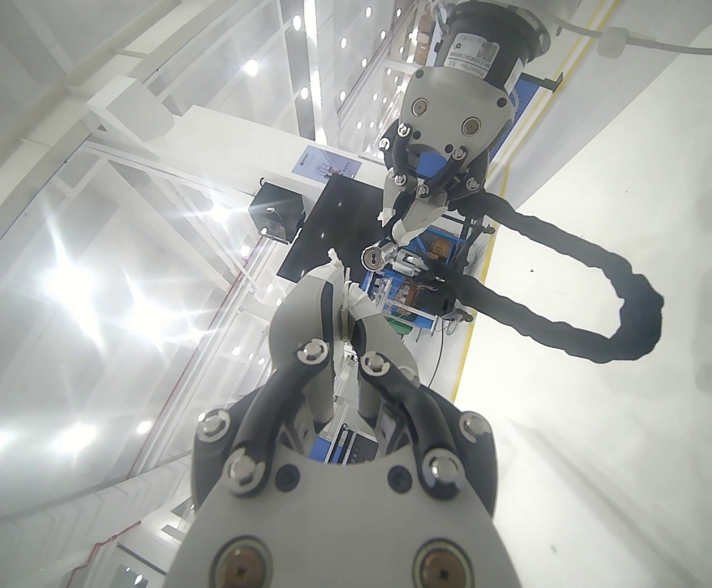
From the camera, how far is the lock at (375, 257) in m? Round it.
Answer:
~0.2 m
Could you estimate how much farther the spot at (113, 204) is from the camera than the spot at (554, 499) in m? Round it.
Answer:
~3.7 m
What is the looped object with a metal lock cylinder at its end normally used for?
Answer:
It is normally used to secure something such as a bicycle against theft.
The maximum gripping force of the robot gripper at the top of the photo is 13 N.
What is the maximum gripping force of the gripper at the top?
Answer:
13 N
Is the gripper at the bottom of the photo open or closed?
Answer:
It is closed or nearly closed, with its fingertips close together.
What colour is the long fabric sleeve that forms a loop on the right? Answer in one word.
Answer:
Black
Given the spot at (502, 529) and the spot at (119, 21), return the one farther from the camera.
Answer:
the spot at (119, 21)
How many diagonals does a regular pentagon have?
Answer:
A regular pentagon has five diagonals.
